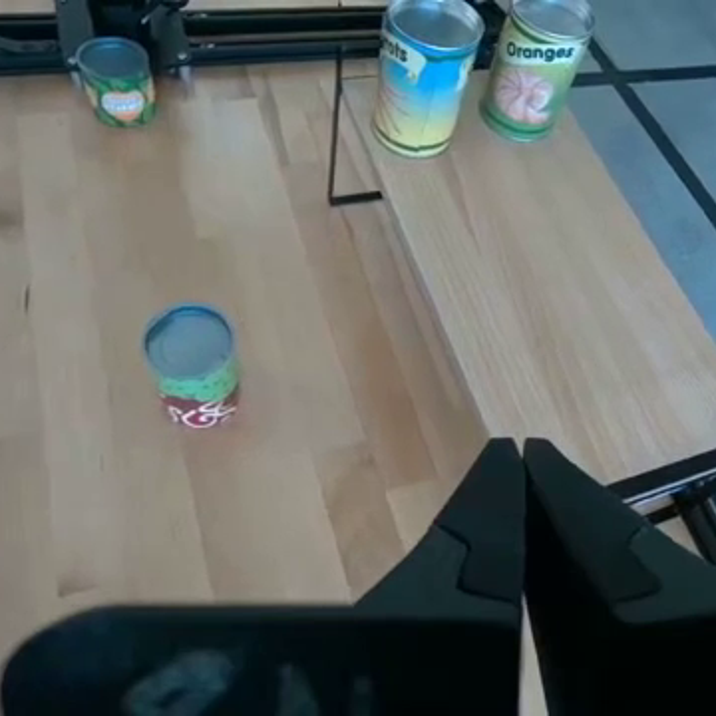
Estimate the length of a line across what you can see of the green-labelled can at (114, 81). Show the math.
Actual size ≈ 6.4 cm
Opposite edges: (84, 87), (151, 76)
Size in the image = √((151 − 84)² + (87 − 76)²) = 68 px
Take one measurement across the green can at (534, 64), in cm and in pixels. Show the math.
Actual size ≈ 6.3 cm
Opposite edges: (496, 52), (574, 78)
Size in the image = √((574 − 496)² + (78 − 52)²) = 82 px
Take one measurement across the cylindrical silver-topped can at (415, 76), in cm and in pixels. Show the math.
Actual size ≈ 6.4 cm
Opposite edges: (380, 72), (466, 82)
Size in the image = √((466 − 380)² + (82 − 72)²) = 87 px
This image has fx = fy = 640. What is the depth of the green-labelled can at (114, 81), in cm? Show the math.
Distance from the camera = focal length × actual size ÷ size in the image = 640 × 6.4 ÷ 68 = 60.2 cm
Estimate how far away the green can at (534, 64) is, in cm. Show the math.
Distance from the camera = focal length × actual size ÷ size in the image = 640 × 6.3 ÷ 82 = 49.2 cm
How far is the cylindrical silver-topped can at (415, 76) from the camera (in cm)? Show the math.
Distance from the camera = focal length × actual size ÷ size in the image = 640 × 6.4 ÷ 87 = 47.1 cm
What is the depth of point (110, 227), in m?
0.591
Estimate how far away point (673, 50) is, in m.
2.636
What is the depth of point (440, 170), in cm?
50.5
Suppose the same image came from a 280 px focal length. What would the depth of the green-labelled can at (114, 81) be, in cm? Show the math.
Distance from the camera = focal length × actual size ÷ size in the image = 280 × 6.4 ÷ 68 = 26.4 cm
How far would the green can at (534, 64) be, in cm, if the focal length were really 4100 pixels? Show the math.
Distance from the camera = focal length × actual size ÷ size in the image = 4100 × 6.3 ÷ 82 = 315.0 cm
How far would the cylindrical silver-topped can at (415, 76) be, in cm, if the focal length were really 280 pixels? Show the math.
Distance from the camera = focal length × actual size ÷ size in the image = 280 × 6.4 ÷ 87 = 20.6 cm
